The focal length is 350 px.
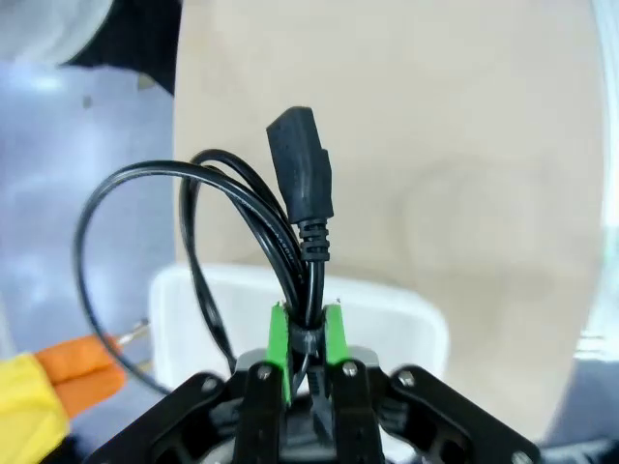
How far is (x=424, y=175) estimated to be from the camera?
39.7 cm

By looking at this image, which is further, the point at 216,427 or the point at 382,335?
the point at 382,335

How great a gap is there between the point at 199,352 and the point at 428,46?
513 millimetres

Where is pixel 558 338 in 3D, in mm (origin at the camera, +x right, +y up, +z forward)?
(344, -138, 380)

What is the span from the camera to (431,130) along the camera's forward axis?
0.385 meters

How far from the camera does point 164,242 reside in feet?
5.143

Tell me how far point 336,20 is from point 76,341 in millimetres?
1495

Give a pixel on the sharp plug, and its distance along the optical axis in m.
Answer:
[303,173], 0.122 m

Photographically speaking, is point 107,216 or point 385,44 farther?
point 107,216

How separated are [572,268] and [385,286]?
10.06 inches

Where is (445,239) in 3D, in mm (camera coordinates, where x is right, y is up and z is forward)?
(167, -1, 402)

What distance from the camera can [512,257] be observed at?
1.259 ft

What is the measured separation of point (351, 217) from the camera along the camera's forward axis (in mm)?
428

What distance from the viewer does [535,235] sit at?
37.1 cm

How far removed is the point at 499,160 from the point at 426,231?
127 mm

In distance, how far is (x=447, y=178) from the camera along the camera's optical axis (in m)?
0.390

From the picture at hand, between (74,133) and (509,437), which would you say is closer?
(509,437)

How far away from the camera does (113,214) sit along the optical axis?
1.628 m
